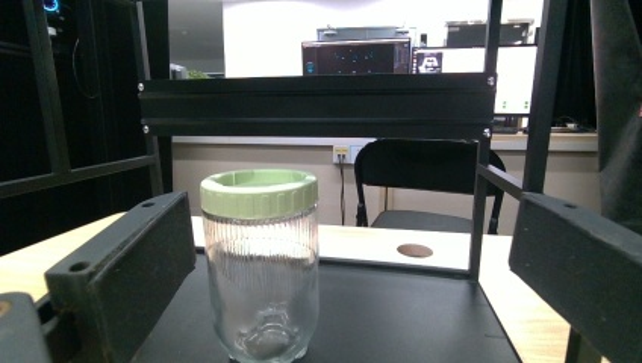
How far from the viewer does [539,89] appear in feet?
0.694

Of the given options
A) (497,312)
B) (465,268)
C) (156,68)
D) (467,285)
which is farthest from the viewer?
(156,68)

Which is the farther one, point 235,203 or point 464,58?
point 464,58

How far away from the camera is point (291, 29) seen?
2681 millimetres

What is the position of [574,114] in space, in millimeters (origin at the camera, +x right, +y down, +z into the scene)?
(1357, -356, 1742)

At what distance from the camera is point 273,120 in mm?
362

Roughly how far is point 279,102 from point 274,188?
185 millimetres

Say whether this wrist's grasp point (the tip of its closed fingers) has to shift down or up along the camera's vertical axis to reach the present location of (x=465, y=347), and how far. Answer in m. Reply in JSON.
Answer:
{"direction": "down", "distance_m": 0.124}

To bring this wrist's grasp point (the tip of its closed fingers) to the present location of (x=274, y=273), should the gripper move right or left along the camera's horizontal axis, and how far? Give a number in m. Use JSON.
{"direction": "left", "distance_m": 0.037}

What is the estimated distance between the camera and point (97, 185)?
1.449 m

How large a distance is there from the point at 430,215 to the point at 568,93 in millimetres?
1149

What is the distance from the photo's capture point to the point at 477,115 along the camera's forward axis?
325 mm

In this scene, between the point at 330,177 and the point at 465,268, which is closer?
the point at 465,268

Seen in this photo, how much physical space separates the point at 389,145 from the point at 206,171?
41.39 inches

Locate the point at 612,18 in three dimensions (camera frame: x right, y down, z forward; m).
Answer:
(0.969, -0.538, 1.088)

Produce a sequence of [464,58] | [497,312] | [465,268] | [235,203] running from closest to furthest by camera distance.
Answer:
1. [235,203]
2. [497,312]
3. [465,268]
4. [464,58]

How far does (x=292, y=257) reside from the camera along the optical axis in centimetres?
21.0

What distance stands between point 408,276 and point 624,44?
128.2cm

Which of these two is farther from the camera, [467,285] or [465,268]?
[465,268]

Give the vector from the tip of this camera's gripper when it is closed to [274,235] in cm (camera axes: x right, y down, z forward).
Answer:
(-3.7, 2.7, 8.8)

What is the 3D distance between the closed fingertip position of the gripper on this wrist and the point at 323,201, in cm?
148.8

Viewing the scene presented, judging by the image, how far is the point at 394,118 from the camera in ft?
1.113

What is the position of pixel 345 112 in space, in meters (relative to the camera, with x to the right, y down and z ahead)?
(0.027, -0.072, 0.346)

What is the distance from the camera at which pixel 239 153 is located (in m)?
1.630

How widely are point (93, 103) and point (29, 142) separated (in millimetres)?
284

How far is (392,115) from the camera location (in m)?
0.339

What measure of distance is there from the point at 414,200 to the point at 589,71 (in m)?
1.190
